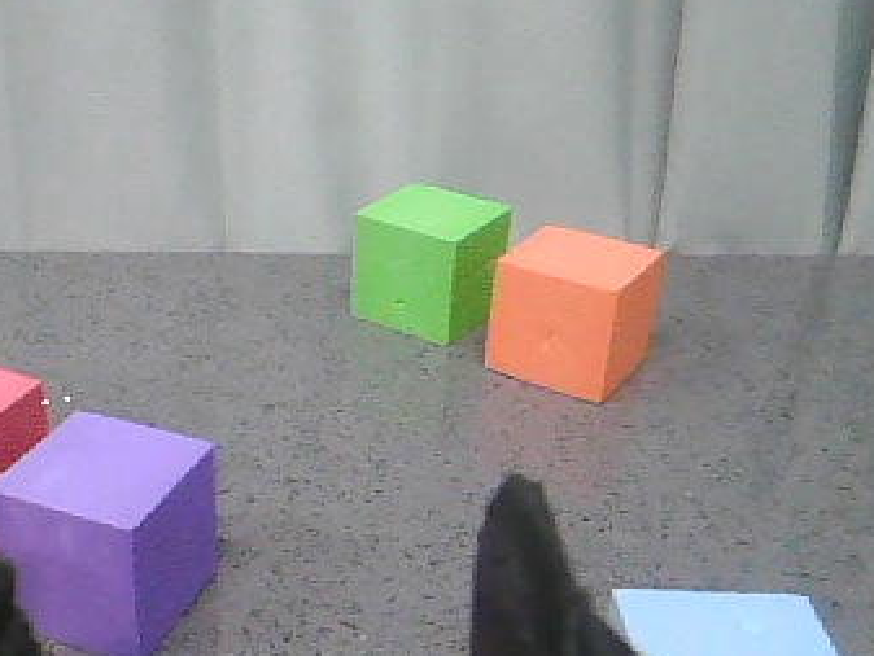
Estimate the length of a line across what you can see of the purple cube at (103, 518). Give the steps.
Real span: about 8.2 cm
Edges: (71, 643), (129, 423)
Apparent span = sqrt((129 - 71)^2 + (643 - 423)^2) = 228 px
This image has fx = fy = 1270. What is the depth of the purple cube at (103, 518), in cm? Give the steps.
Depth = focal length * real span / apparent span = 1270 * 8.2 / 228 = 45.7 cm
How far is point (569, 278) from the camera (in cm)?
59.5
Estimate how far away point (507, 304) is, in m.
0.620
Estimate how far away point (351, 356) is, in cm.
65.9
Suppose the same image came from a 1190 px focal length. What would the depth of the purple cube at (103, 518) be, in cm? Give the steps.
Depth = focal length * real span / apparent span = 1190 * 8.2 / 228 = 42.8 cm
